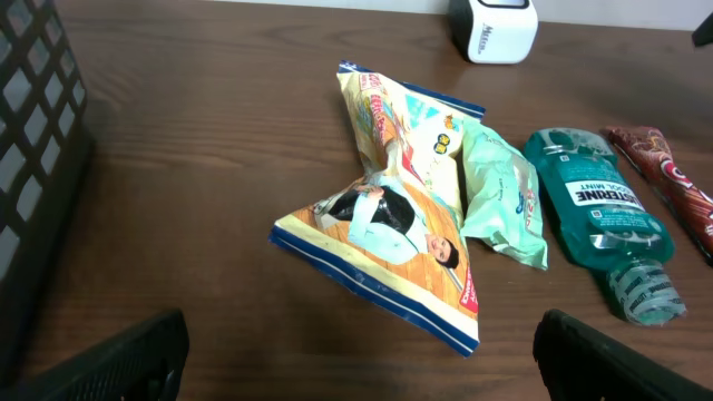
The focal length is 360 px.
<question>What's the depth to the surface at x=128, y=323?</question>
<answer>209 mm</answer>
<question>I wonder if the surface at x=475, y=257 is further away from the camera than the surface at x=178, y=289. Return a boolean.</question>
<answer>true</answer>
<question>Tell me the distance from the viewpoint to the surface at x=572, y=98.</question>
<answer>434 mm</answer>
